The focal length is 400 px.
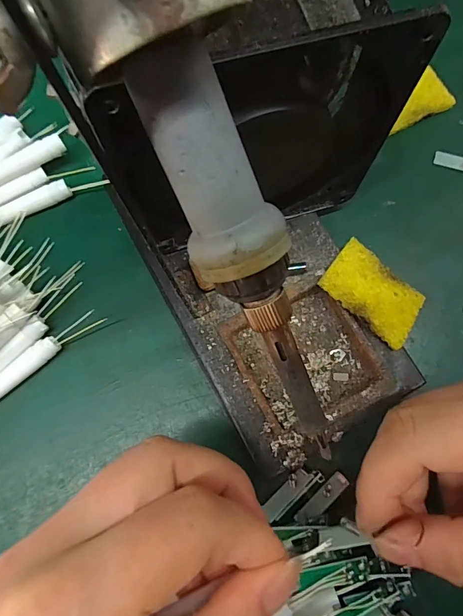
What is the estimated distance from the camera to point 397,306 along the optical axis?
0.217 metres

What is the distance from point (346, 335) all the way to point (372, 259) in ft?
0.154

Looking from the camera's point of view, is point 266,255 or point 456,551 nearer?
point 266,255

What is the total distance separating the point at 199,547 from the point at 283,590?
3.7 centimetres

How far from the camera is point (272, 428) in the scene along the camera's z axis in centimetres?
20.3

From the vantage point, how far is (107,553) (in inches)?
3.85

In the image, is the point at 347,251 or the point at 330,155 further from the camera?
the point at 347,251

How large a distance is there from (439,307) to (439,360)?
0.033m

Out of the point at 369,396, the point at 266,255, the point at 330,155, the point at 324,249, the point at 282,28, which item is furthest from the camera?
the point at 324,249

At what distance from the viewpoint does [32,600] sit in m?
0.089

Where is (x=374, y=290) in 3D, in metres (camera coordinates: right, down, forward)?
(0.080, -0.010, 0.216)

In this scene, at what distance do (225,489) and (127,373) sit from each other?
0.356ft

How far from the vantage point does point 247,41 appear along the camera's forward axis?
0.116m

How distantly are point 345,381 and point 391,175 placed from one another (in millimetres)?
136

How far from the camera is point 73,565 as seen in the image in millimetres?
96

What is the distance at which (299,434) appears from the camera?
0.201 meters

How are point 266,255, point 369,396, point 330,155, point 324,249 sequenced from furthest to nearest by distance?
point 324,249 > point 369,396 > point 330,155 > point 266,255

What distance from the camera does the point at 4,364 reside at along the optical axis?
218mm

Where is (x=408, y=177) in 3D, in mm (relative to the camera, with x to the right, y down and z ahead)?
(115, -85, 251)

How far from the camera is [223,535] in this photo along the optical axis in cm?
10.9

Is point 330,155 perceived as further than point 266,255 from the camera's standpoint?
Yes

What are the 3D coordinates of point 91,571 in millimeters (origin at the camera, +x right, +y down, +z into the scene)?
(-32, 61, 95)

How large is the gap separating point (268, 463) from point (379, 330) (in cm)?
9.0
